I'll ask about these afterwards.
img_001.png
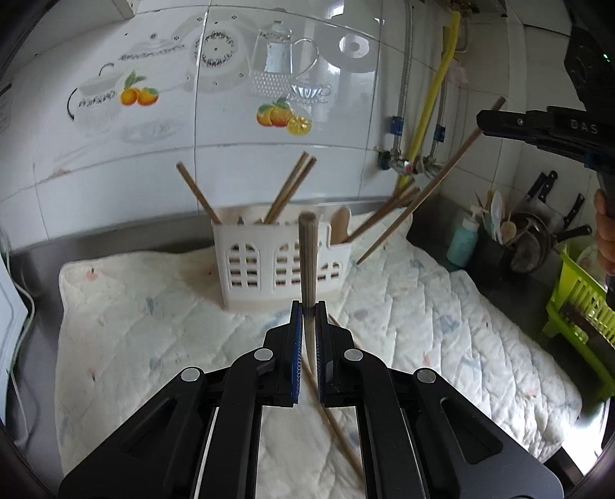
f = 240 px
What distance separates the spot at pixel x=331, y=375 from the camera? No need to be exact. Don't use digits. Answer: seven centimetres
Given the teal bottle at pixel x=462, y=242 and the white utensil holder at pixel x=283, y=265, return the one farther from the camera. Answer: the teal bottle
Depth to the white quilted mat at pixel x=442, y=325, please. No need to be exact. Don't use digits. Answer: thirty-four centimetres
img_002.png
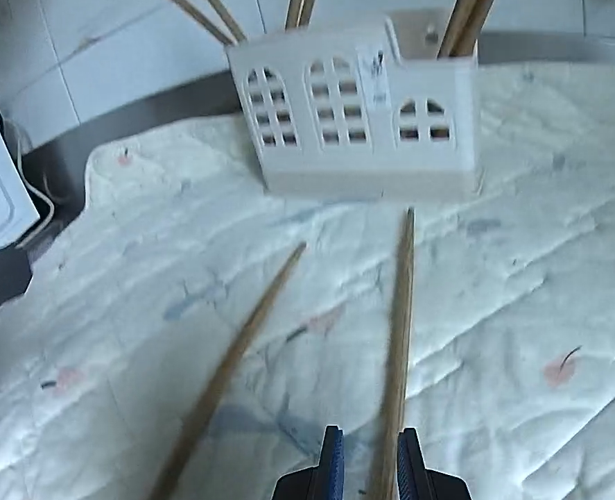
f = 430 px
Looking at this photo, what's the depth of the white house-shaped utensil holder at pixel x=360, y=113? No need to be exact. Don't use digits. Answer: thirty centimetres
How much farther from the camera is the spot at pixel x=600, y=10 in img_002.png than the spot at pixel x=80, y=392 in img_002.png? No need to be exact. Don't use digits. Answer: seven centimetres
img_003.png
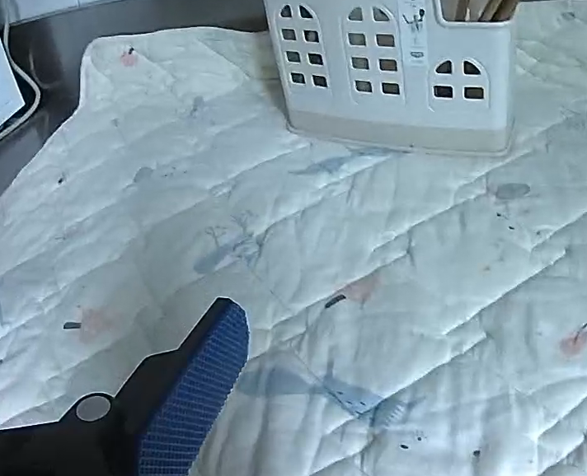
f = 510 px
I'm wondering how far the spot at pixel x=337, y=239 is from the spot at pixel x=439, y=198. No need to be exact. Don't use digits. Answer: seven centimetres
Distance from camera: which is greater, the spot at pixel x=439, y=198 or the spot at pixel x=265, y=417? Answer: the spot at pixel x=439, y=198
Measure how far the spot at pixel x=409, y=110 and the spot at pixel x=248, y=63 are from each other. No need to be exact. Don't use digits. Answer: twenty-two centimetres
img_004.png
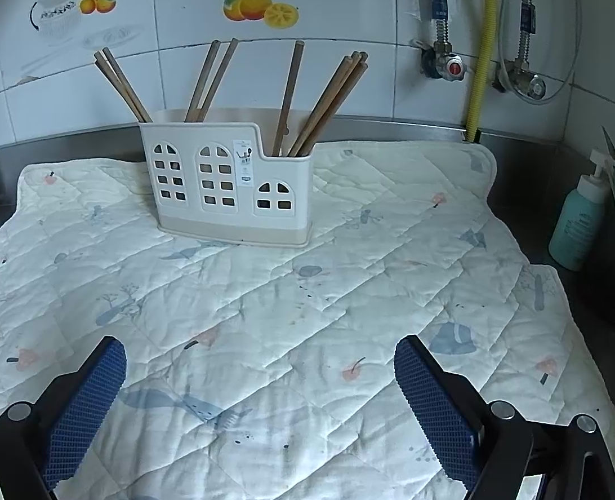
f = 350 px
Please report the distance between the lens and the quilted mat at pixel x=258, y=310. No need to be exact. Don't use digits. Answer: thirty-one centimetres
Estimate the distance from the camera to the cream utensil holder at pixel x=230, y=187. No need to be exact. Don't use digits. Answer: thirty-six centimetres
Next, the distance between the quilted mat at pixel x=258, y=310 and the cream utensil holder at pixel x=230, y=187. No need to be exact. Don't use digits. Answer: fourteen centimetres
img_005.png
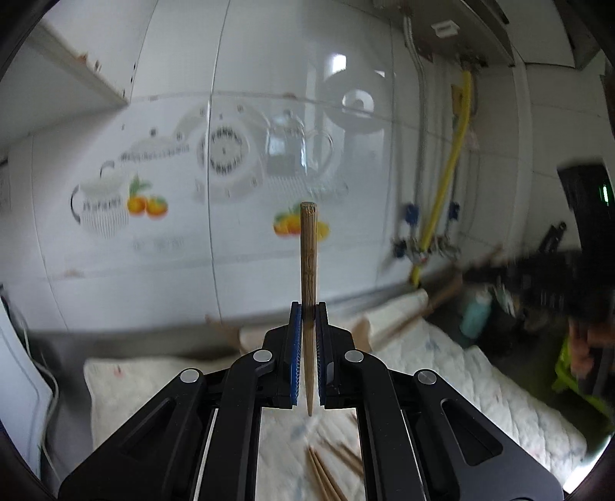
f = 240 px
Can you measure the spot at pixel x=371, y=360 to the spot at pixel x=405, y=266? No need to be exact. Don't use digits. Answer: fifty centimetres
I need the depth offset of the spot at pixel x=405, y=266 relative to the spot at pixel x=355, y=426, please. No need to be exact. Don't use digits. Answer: twenty-four centimetres
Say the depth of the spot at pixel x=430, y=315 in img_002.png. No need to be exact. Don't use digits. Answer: twenty-one centimetres
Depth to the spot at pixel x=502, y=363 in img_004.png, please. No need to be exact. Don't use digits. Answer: twenty-five centimetres
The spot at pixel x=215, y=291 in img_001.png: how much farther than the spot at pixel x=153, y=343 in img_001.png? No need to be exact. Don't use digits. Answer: eleven centimetres
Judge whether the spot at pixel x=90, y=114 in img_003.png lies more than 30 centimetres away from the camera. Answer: yes
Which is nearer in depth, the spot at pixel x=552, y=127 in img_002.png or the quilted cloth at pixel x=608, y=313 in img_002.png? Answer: the quilted cloth at pixel x=608, y=313 in img_002.png
